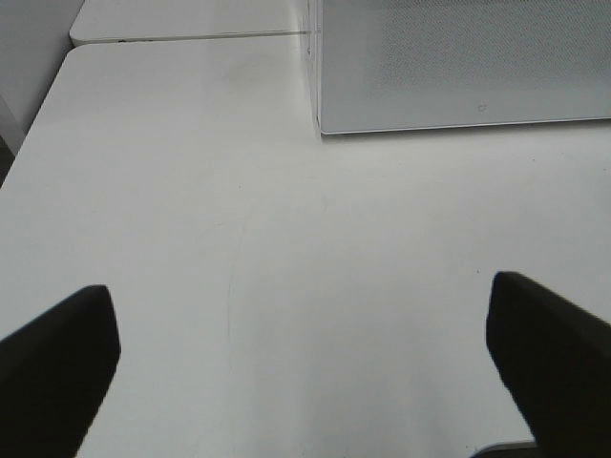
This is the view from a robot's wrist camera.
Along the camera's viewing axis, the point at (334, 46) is 17.9 inches out.
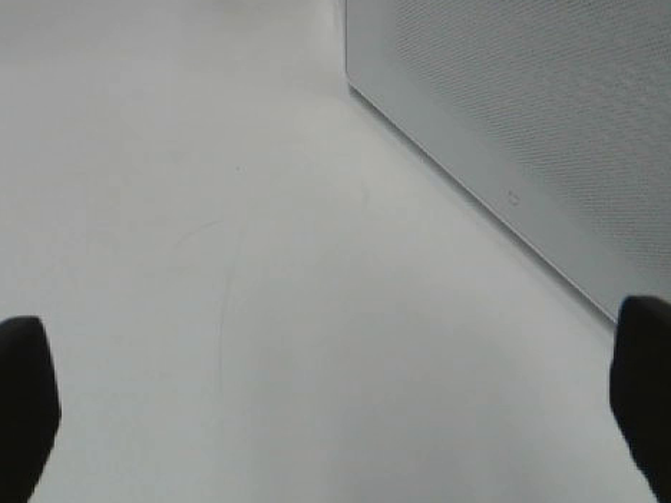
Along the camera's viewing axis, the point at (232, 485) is 14.2 inches out.
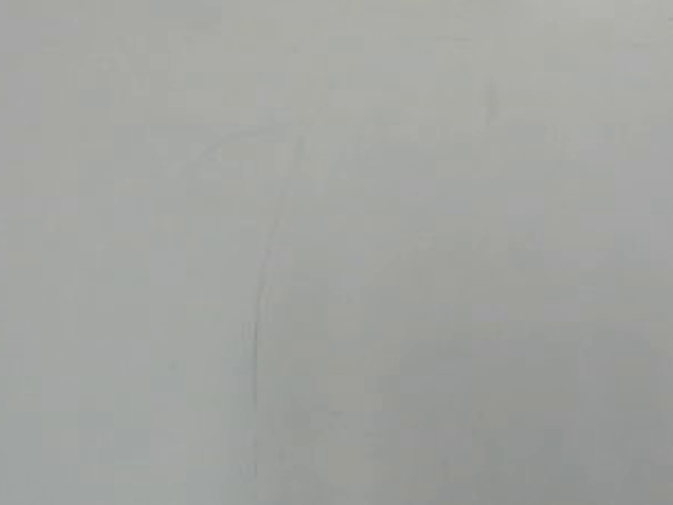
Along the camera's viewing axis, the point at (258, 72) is 19.2 inches out.
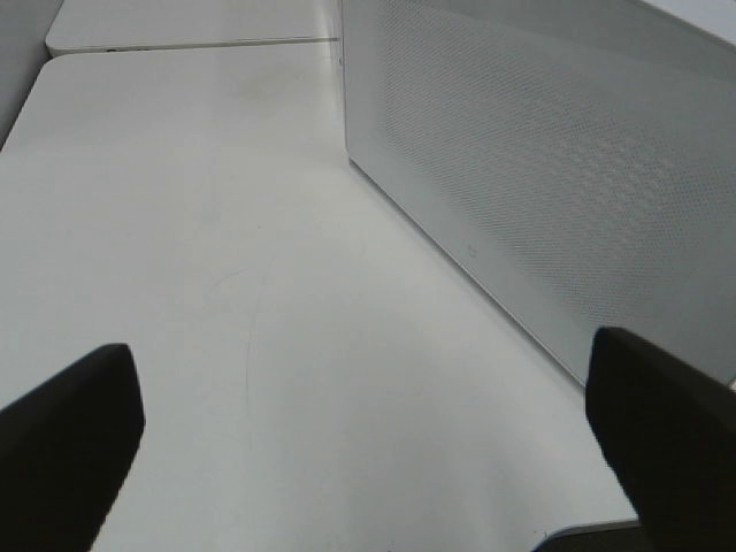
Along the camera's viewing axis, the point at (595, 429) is 4.8 inches out.
